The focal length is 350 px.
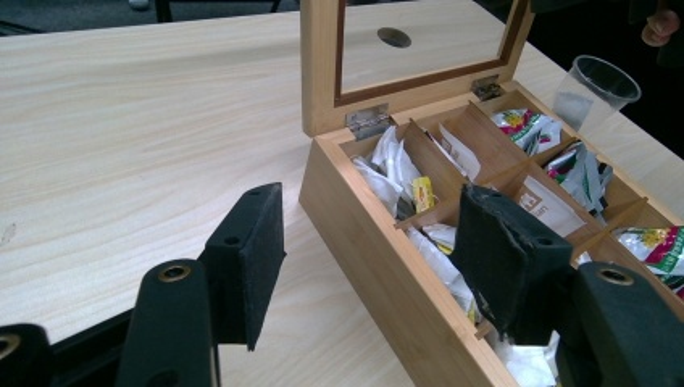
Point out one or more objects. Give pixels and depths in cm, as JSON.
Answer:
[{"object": "cup", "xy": [596, 89], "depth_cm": 32.7}]

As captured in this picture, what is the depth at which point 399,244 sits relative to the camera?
0.641ft

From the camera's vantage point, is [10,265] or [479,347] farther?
[10,265]

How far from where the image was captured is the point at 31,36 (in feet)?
1.079

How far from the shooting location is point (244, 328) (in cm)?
7.6

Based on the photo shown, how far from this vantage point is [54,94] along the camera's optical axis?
29.4 centimetres

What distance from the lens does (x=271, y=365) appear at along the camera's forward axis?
0.698 feet

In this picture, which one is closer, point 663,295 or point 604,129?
point 663,295

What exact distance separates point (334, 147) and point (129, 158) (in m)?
0.169

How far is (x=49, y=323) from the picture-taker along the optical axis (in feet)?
0.653

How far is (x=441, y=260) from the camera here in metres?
0.198

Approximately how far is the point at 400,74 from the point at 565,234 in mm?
167

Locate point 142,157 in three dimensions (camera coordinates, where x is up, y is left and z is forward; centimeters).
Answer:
(2.9, 15.9, 27.7)

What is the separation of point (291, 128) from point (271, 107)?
3.3 centimetres

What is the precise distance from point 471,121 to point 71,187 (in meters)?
0.312

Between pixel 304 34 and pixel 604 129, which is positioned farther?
pixel 604 129

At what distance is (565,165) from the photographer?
27.4 centimetres

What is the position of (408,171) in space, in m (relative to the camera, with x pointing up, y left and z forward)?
(0.015, -0.046, 0.240)
